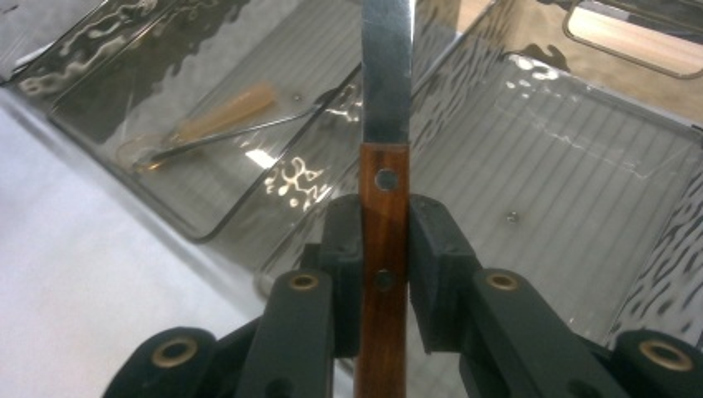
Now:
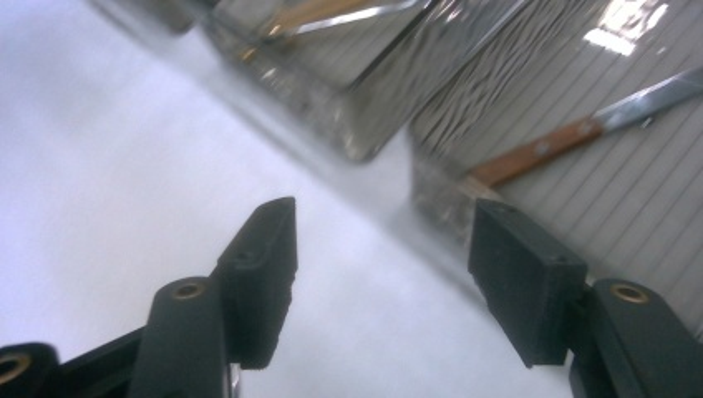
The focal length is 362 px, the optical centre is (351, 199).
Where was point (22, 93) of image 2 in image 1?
out of view
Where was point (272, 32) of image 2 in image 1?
[176, 144]
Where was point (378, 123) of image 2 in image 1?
[261, 243]
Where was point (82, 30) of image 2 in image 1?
[0, 141]
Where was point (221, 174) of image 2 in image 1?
[128, 289]
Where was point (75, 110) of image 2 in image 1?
out of view
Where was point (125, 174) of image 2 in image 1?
[34, 293]
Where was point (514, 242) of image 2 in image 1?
on the gripper
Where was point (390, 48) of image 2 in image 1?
[248, 195]
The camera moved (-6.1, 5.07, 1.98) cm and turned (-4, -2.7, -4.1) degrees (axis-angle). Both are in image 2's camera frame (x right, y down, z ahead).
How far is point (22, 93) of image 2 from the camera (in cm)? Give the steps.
In image 1: out of view, so can't triangulate
Depth by eye ≈ 29.6 cm
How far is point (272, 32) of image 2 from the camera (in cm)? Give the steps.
In image 1: (176, 144)
Lens distortion: small
Without the rotation = (176, 144) rotated by (4, 2.7, 4.1) degrees = (199, 108)
Disparity in y = 108 - 32 = 76 px
Pixels from centre = 108 - 199 = -91 px
Depth = (focal length × move down - pixels from centre × move ahead) / disparity = (362 × 5.07 - (-91) × 1.98) / 76 = (1835.34 - (-180.18)) / 76 = 2015.52 / 76 = 26.5 cm
